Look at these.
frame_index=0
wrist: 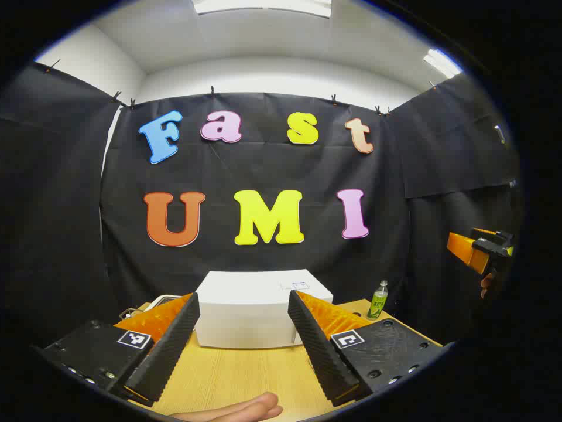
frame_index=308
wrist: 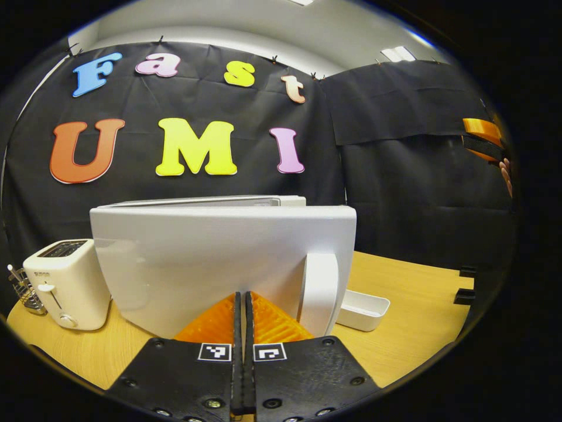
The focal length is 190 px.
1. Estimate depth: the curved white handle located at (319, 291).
Approx. 11.3 centimetres.
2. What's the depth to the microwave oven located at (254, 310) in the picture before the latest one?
Approx. 42.6 centimetres.
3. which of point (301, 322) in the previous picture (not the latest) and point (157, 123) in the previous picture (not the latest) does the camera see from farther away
Point (157, 123) in the previous picture (not the latest).
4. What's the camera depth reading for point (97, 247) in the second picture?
Approx. 14.7 centimetres.
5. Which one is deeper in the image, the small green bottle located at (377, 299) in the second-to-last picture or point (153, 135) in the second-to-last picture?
Point (153, 135) in the second-to-last picture.
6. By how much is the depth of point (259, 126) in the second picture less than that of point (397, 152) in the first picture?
18.1 centimetres.
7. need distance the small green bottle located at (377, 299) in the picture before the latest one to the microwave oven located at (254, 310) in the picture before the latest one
Approx. 47.8 centimetres.
